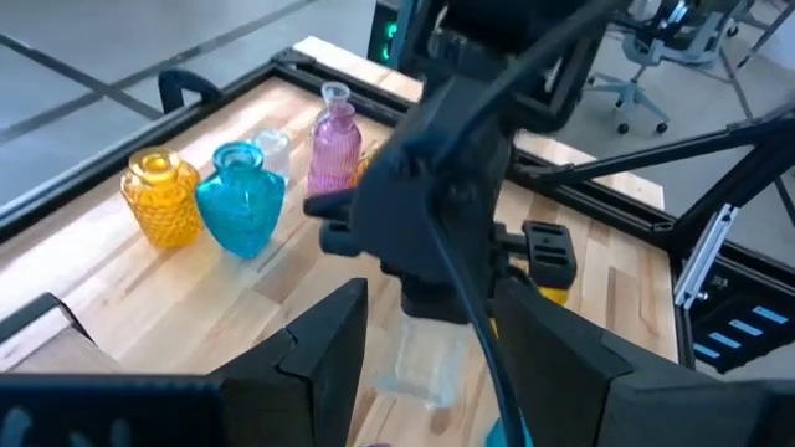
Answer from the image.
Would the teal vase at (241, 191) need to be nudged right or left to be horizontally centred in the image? right
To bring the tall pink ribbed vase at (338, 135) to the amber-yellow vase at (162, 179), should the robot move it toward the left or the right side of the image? left
